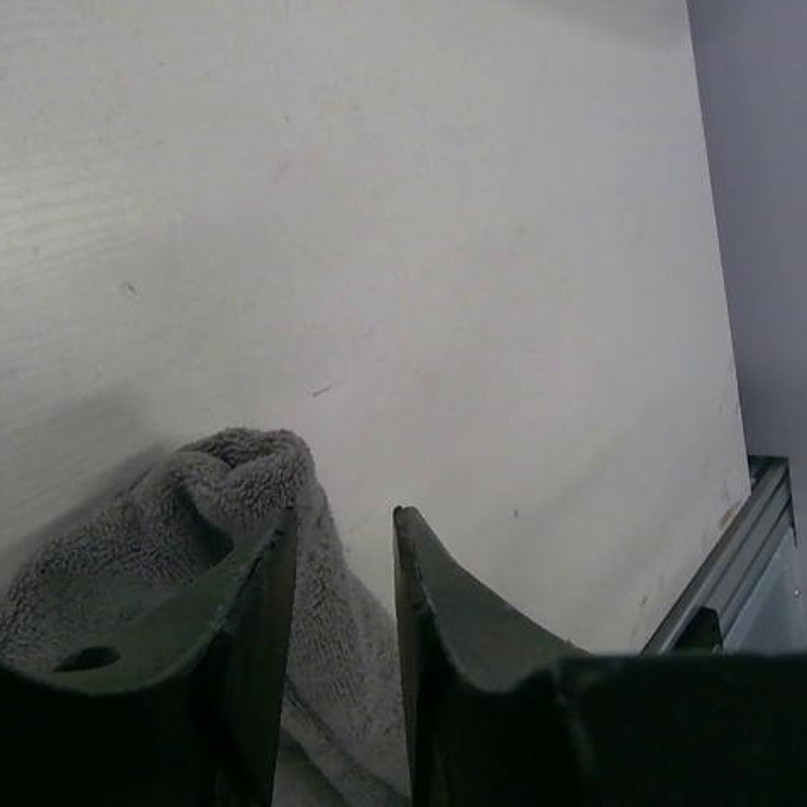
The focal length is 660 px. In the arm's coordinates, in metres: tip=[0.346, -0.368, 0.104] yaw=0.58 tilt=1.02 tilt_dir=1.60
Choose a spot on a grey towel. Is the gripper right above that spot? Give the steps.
Grey towel: pixel (122, 562)
Spot straight below the gripper: (234, 488)
Error right in the image: about -0.023 m
Error up in the image: about -0.023 m
Image right, in the arm's axes = (cos(yaw), sin(yaw)) = (cos(0.58), sin(0.58)) = (0.836, 0.548)
Image up, in the arm's axes = (-sin(yaw), cos(yaw)) = (-0.548, 0.836)
Move = error right * image right + error up * image up = -0.023 * (0.836, 0.548) + (-0.023) * (-0.548, 0.836) = (-0.007, -0.032) m
Target = tip + move = (0.346, -0.368) + (-0.007, -0.032) = (0.339, -0.400) m
Length of the move = sqrt((-0.007)^2 + (-0.032)^2) = 0.033 m
Lined up (within 0.02 m)? 0.033 >= 0.02, so no
